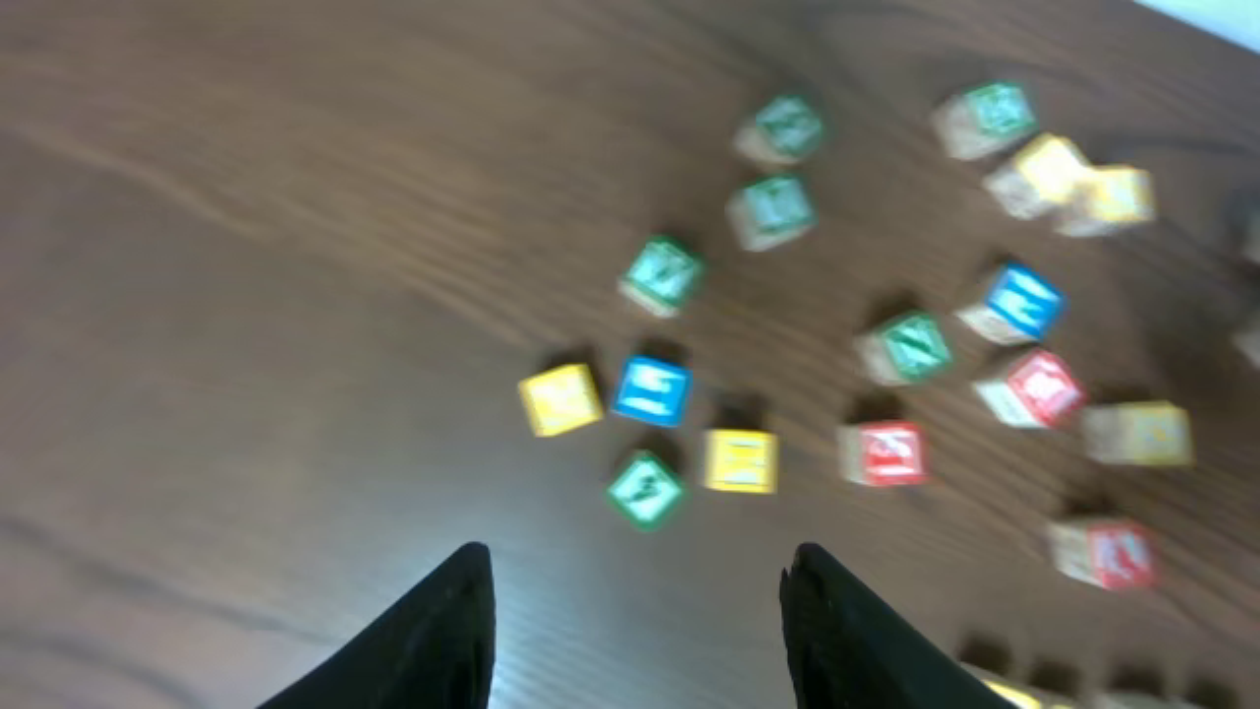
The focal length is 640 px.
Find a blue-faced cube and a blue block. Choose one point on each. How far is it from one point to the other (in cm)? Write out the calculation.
Blue-faced cube: at (654, 390), depth ≈ 32.6 cm
Blue block: at (1026, 298), depth ≈ 34.2 cm
Gap across the image ≈ 20.7 cm
Depth gap = 34.2 - 32.6 = 1.6 cm
Total distance = √(gap across the image² + depth gap²) = √(20.7² + 1.6²) = 20.8 cm
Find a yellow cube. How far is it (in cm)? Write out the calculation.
Position in the image: (741, 451)
Edge pixels: (707, 458), (775, 463)
Size in pixels = √((775 - 707)² + (463 - 458)²) = 68 px
Real size ≈ 3.5 cm
Distance = focal length × real size / size in pixels = 640 × 3.5 / 68 = 32.9 cm
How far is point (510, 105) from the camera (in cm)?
37.1
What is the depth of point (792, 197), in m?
0.341
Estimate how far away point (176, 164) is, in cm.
35.7
